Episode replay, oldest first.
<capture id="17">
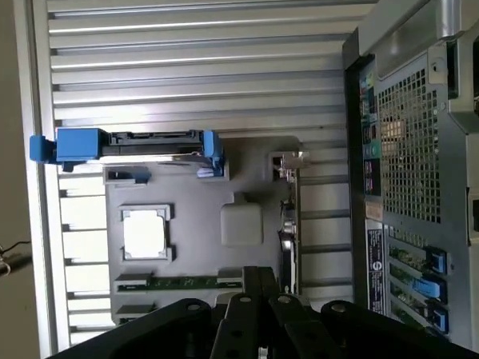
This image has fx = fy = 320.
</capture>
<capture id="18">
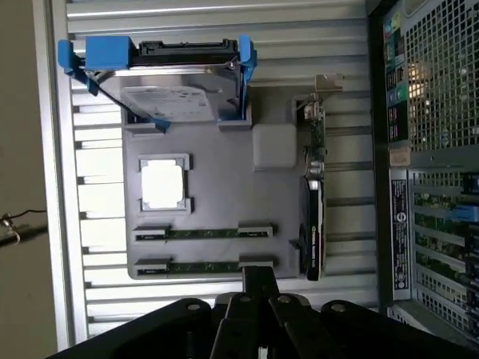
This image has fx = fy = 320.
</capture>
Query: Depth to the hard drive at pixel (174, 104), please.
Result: 26.5 cm
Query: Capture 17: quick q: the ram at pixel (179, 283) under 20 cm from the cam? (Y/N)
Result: N
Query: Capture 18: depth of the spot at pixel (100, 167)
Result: 34.9 cm
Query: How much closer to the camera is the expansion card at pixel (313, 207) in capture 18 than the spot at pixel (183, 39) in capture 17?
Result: 8.5 cm
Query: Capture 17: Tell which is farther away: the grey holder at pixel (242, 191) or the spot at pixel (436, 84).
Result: The grey holder at pixel (242, 191)
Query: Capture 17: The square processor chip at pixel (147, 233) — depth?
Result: 33.6 cm
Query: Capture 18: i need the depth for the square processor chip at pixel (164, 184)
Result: 32.9 cm
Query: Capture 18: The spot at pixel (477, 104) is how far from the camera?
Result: 21.3 cm
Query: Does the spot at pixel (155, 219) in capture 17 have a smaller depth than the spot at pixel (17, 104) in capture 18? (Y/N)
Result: Y
